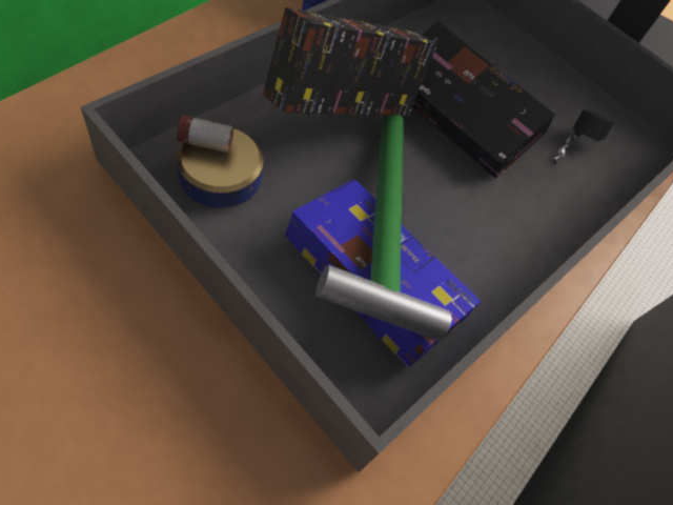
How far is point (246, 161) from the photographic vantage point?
563 mm

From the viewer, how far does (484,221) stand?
0.618 metres

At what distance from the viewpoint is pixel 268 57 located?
2.107 ft

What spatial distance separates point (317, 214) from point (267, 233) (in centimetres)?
6.4

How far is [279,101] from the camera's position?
20.86 inches

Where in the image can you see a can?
[221, 172]

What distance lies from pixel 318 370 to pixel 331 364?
0.268 ft

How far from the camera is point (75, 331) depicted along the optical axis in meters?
0.486

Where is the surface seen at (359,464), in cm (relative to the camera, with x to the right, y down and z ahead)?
(1.8, 16.8, 45.1)

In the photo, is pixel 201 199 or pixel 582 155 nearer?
pixel 201 199

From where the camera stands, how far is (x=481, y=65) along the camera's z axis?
0.651m

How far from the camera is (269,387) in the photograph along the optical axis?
489 mm

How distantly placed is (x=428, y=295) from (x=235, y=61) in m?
0.325

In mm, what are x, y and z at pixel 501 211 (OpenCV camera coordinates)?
(182, -45, 629)

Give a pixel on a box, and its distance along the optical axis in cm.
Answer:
(478,104), 63.7 cm

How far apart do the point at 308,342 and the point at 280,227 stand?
0.411 ft

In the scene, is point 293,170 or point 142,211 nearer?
point 142,211

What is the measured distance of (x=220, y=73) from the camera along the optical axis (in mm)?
605

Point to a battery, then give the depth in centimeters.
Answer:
[205, 134], 54.3 centimeters
